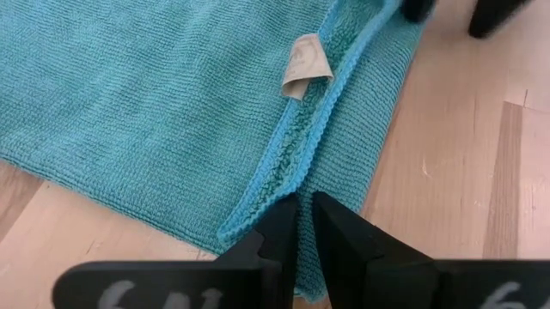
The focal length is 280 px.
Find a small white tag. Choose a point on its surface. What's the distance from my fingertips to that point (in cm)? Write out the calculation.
Where the fingertips would meet: pixel (303, 206), depth ~ 11.0 cm
Small white tag: pixel (302, 67), depth ~ 12.0 cm
Forward = object depth - fingertip depth = 12.0 - 11.0 = 1.0 cm
Right of the fingertips ~ 0.1 cm
Down from the fingertips ~ -5.8 cm
Total distance = sqrt(forward**2 + right**2 + down**2) = sqrt(1.0**2 + 0.1**2 + (-5.8)**2) = 5.9 cm
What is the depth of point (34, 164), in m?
0.11
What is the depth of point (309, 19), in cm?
13.6
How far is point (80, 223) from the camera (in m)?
0.11
